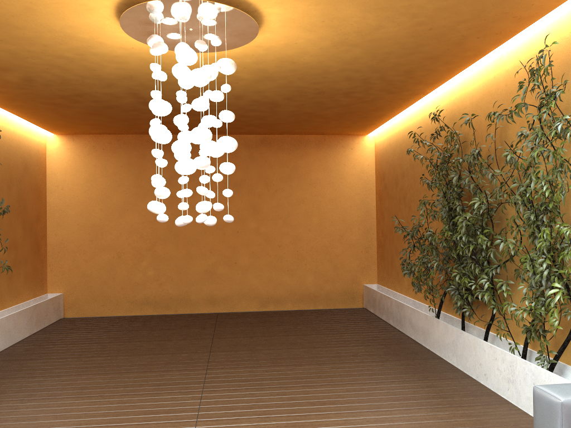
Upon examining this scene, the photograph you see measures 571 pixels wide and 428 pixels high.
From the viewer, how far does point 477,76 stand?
4.98 meters

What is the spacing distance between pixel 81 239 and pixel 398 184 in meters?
5.17

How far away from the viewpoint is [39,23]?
12.1ft

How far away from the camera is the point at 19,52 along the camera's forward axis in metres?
4.28

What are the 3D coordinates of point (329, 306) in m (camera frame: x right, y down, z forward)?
(0.75, 1.59, 8.51)

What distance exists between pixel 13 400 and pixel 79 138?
16.3ft

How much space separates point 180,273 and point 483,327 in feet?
16.4

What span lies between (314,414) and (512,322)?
1.99 m

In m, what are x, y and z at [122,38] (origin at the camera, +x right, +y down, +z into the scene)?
(-1.31, -1.42, 3.99)

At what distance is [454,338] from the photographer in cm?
502

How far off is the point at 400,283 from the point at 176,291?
3651mm

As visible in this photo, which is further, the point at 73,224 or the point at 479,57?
the point at 73,224

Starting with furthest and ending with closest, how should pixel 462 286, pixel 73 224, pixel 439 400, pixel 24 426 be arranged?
pixel 73 224, pixel 462 286, pixel 439 400, pixel 24 426

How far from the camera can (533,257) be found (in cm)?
369

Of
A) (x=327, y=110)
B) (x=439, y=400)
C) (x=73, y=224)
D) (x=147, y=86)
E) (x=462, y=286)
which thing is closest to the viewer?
(x=439, y=400)

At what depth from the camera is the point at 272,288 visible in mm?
8410

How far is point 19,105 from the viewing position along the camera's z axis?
6.12m

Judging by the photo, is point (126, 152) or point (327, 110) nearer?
point (327, 110)

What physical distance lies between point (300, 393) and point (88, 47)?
3.47m

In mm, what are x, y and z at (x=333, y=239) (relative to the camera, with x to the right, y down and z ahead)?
(823, 448, 8535)

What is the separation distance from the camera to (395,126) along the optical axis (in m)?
7.53

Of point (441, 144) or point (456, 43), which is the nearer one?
point (456, 43)

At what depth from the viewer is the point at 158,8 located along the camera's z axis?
329 centimetres
